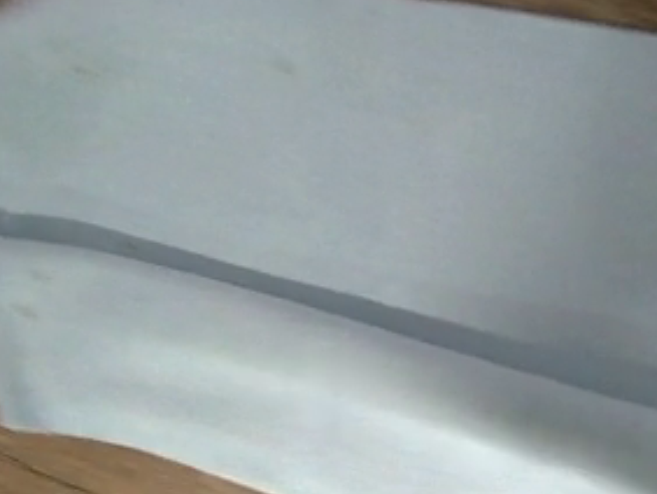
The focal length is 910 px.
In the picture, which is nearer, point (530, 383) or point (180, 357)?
point (530, 383)

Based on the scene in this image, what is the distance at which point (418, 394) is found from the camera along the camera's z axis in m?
0.126

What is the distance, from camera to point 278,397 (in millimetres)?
136

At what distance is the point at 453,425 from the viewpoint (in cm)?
12.4

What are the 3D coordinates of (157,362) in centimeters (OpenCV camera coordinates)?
(-2.7, 1.8, 14.4)

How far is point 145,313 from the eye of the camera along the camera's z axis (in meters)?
0.143

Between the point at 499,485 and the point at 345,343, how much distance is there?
2.9 cm

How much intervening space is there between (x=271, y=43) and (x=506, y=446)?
62 millimetres

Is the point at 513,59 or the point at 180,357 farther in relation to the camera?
the point at 180,357

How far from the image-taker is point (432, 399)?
12.5 centimetres

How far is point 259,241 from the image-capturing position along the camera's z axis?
0.428 ft

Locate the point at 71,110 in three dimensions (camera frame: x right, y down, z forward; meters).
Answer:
(-0.037, -0.019, 0.138)

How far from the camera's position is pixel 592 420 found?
0.115m

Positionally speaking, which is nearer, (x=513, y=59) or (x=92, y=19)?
(x=513, y=59)

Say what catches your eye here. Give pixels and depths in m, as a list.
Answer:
- closed blue case (443, 311): 0.121 m

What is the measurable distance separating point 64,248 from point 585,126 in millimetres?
82

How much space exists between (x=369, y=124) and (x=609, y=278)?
0.036m

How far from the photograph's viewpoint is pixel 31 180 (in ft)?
0.475
